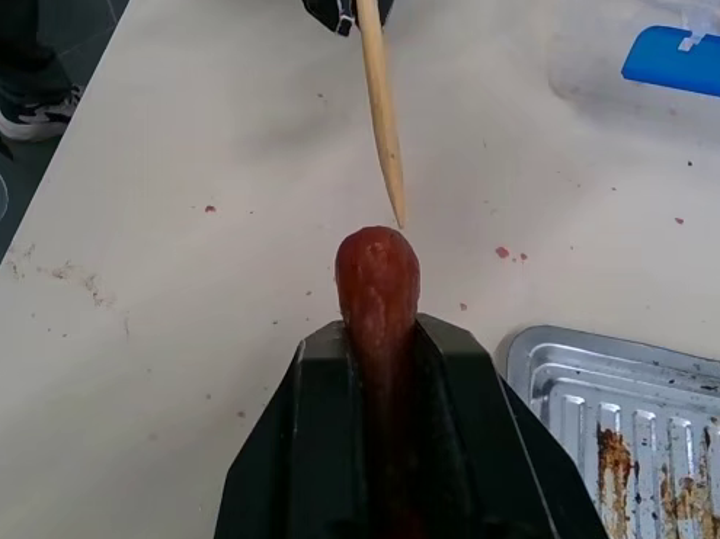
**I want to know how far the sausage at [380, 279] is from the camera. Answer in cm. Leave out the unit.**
8.5

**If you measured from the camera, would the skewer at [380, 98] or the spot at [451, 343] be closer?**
spot at [451, 343]

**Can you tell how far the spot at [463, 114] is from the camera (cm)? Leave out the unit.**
24.1

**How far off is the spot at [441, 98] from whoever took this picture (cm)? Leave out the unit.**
24.4

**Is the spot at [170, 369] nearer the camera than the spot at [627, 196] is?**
yes

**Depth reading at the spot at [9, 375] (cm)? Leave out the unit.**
17.2

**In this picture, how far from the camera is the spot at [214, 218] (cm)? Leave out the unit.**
20.6

